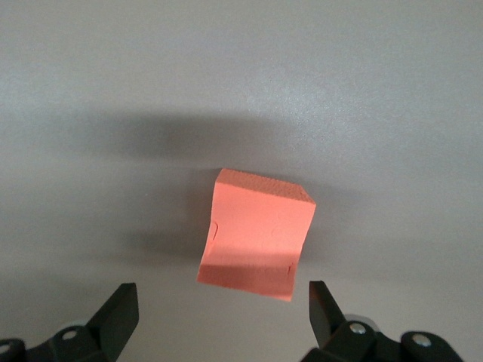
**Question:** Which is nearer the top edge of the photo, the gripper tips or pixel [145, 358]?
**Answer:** the gripper tips

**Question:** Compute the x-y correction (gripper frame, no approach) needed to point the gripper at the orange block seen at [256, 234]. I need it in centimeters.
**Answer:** 2.0 cm right; 2.4 cm up

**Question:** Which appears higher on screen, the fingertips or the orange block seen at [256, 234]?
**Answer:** the orange block seen at [256, 234]

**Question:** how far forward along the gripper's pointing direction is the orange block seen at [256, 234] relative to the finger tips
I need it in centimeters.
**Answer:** 2.3 cm

